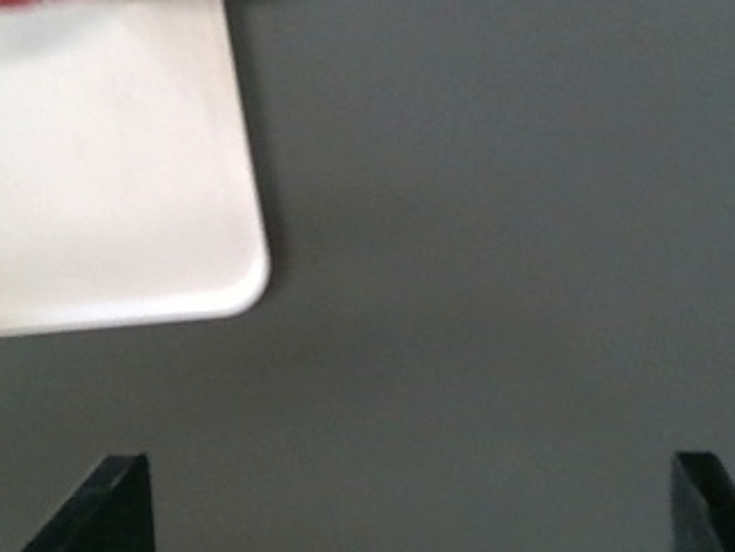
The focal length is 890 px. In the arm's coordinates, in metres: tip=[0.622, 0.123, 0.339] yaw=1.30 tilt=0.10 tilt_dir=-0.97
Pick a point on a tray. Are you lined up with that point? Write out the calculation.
Tray: pixel (14, 191)
Spot straight below the gripper: (481, 138)
Error right in the picture: about -0.273 m
Error up in the picture: about -0.031 m
Picture right, in the arm's axes = (cos(yaw), sin(yaw)) = (cos(1.30), sin(1.30)) = (0.267, 0.964)
Picture up, in the arm's axes = (-sin(yaw), cos(yaw)) = (-0.964, 0.267)
Move = error right * picture right + error up * picture up = -0.273 * (0.267, 0.964) + (-0.031) * (-0.964, 0.267) = (-0.043, -0.271) m
New position = tip + move = (0.622, 0.123) + (-0.043, -0.271) = (0.579, -0.148) m
Length of the move = sqrt((-0.043)^2 + (-0.271)^2) = 0.274 m
Lined up (within 0.02 m)? 0.274 >= 0.02, so no
